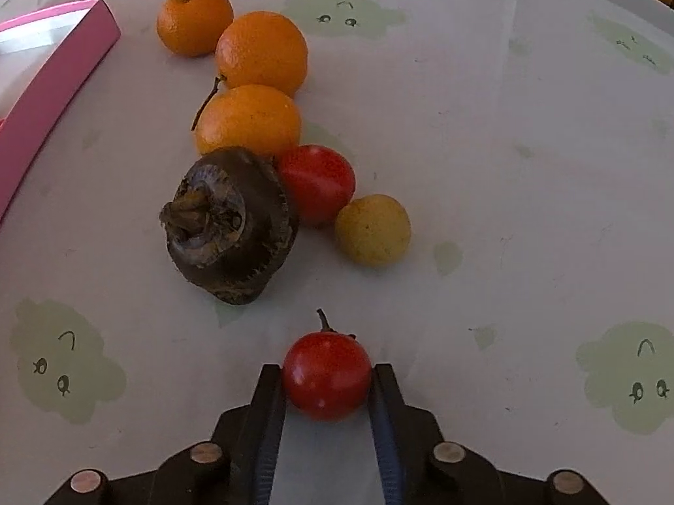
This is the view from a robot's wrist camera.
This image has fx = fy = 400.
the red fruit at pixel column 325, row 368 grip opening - 2.6 cm
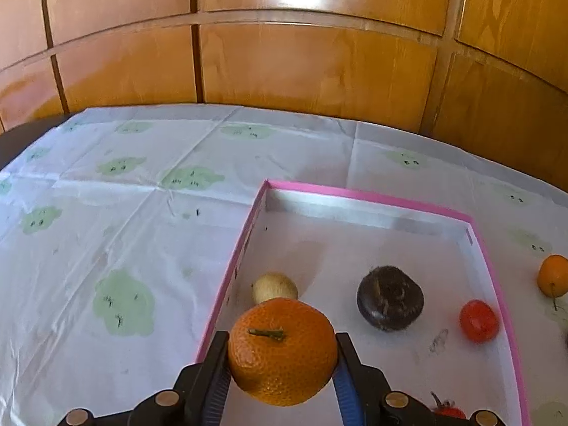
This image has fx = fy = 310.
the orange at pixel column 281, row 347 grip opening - 3.7 cm
